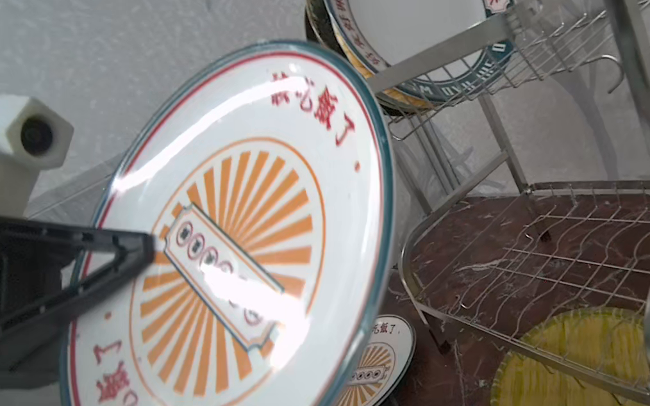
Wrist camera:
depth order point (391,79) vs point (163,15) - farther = point (163,15)
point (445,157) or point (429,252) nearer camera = point (429,252)
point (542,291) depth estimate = 51.7cm
